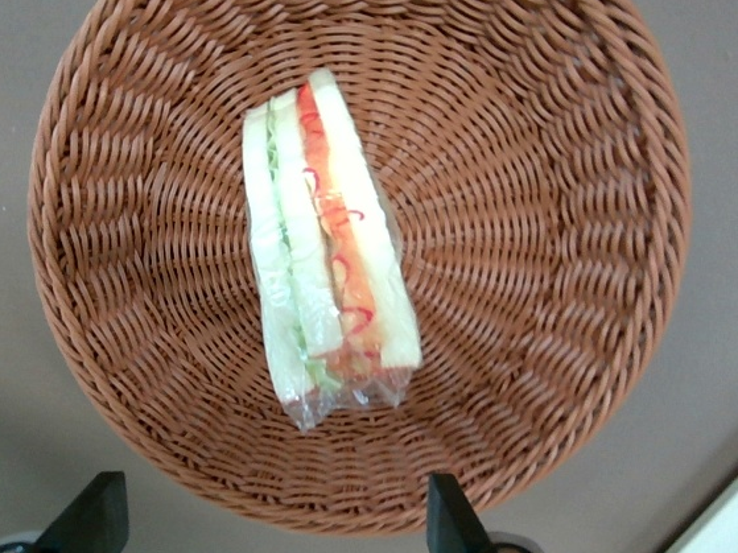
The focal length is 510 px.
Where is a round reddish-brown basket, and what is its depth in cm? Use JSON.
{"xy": [516, 115], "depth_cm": 25.1}
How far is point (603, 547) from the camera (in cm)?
31.5
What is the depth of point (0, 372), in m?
0.312
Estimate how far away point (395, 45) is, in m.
0.244
